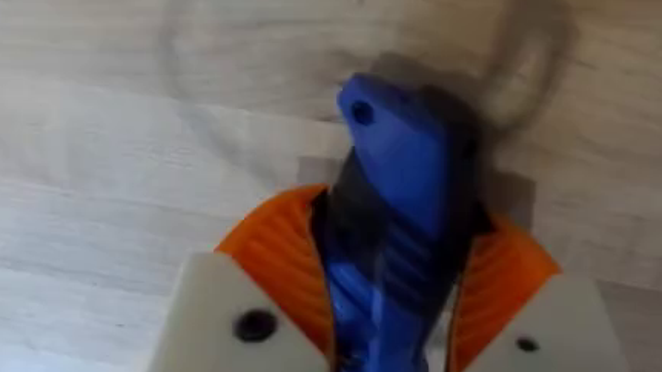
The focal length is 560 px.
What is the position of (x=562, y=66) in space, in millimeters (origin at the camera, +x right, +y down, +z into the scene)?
(74, -38, 172)

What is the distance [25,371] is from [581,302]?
0.27 metres

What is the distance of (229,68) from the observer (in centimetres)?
19.7

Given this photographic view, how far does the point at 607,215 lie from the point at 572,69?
5.5 cm

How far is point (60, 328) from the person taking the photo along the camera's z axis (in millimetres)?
273

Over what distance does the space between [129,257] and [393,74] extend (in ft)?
0.45

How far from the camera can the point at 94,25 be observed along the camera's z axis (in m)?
0.20

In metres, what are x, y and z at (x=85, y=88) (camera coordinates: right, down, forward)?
(-0.088, -0.035, 0.213)

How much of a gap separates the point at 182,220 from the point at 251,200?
0.104 ft

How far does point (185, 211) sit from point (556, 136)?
0.14m

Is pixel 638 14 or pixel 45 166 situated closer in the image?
pixel 638 14

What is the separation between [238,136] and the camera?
0.682ft

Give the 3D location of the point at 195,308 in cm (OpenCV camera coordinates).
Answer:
(-3.4, 3.1, 14.7)

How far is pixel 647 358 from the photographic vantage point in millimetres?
213

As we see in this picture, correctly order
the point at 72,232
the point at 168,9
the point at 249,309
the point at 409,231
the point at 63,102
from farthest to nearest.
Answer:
the point at 72,232 > the point at 63,102 > the point at 168,9 > the point at 409,231 > the point at 249,309

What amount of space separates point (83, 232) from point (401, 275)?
0.469 feet

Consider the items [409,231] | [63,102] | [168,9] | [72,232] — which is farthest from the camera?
[72,232]

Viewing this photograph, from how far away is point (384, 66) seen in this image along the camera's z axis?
0.607 feet

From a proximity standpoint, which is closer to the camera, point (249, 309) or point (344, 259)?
point (249, 309)

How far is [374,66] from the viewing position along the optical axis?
186 mm

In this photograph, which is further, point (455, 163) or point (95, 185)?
point (95, 185)

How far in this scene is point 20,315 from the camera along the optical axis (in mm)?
274

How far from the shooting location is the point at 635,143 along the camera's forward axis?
0.18 m
